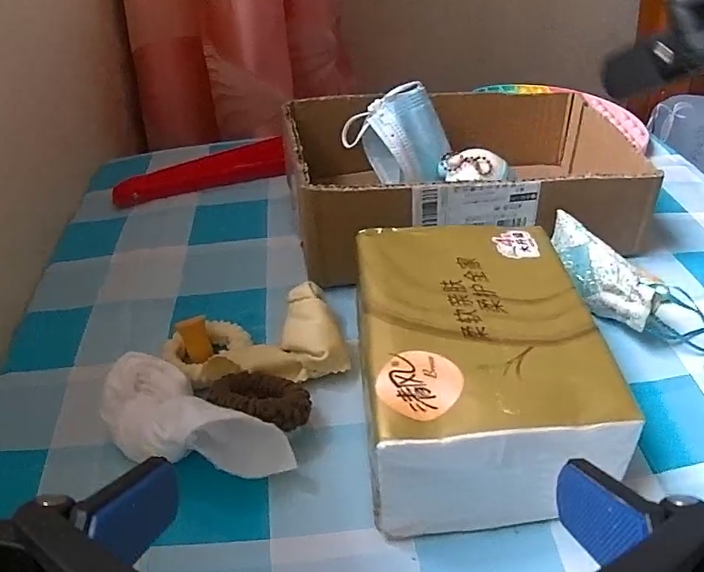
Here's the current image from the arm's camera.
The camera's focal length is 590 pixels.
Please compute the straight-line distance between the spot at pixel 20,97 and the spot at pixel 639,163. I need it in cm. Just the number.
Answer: 42.5
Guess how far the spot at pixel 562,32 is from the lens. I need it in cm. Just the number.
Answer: 114.8
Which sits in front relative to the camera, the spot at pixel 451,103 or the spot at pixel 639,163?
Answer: spot at pixel 639,163
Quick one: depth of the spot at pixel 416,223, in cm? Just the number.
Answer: 32.3
